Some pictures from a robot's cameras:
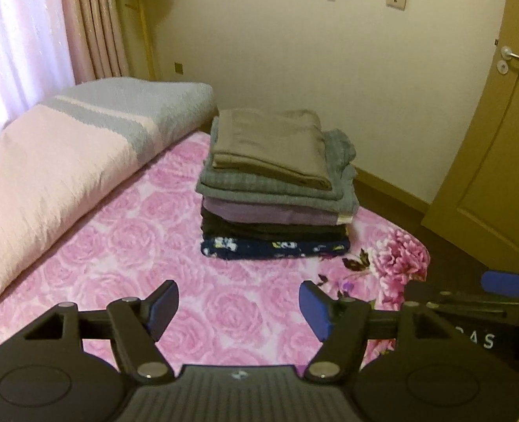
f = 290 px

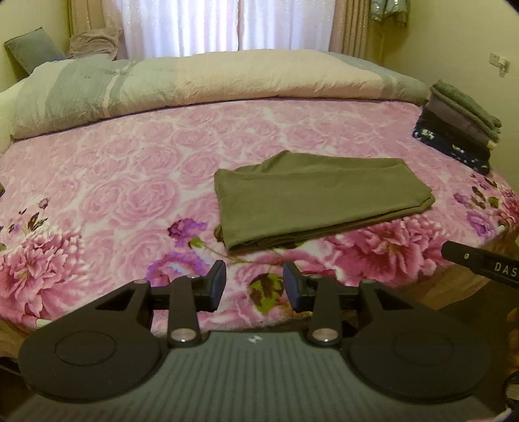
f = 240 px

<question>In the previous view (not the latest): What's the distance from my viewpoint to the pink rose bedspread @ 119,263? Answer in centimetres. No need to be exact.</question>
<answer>59cm</answer>
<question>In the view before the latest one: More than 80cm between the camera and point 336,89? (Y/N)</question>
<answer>Y</answer>
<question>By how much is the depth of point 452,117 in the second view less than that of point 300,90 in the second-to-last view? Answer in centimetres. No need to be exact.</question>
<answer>102cm</answer>
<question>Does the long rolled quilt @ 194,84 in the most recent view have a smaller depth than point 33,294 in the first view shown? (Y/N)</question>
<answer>N</answer>
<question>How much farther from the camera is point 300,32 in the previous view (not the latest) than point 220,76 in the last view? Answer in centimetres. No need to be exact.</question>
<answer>55cm</answer>
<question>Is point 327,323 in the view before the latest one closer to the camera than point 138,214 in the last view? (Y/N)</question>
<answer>Y</answer>
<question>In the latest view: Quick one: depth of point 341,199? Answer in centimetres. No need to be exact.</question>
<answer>41cm</answer>
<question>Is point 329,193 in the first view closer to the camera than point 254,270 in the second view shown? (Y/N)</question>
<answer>N</answer>
